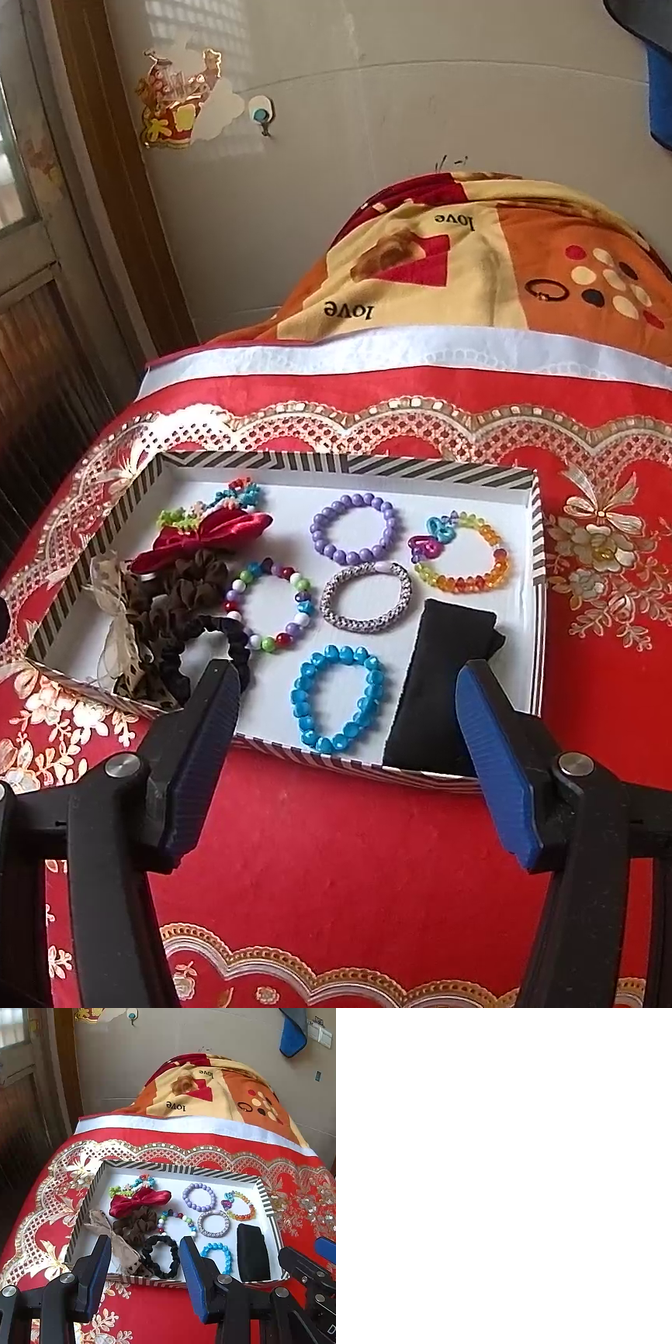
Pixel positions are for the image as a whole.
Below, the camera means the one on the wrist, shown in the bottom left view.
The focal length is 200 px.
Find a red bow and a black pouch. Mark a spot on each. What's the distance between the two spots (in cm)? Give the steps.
Red bow: at (139, 1202), depth ≈ 33.1 cm
Black pouch: at (253, 1257), depth ≈ 25.8 cm
Offset across the image ≈ 19.0 cm
Depth offset = 33.1 - 25.8 = 7.3 cm
Distance = √(offset across the image² + depth offset²) = √(19.0² + 7.3²) = 20.4 cm
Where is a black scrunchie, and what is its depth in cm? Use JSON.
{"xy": [159, 1261], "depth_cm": 28.7}
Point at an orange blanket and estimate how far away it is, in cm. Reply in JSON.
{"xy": [211, 1089], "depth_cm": 50.1}
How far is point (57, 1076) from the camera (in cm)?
56.5
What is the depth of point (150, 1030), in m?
0.527
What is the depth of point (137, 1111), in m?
0.483
